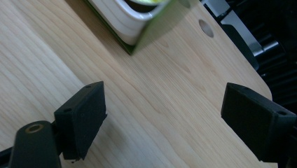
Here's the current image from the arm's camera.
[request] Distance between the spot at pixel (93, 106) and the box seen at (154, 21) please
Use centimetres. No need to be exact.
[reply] 7 centimetres
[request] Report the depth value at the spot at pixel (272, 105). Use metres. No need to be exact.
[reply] 0.07 metres
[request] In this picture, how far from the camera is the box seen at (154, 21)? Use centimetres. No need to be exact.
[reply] 11 centimetres
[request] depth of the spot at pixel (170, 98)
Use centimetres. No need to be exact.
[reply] 18 centimetres
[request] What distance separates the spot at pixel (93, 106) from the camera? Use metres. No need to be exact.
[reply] 0.08 metres
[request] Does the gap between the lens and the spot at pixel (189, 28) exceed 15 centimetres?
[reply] Yes
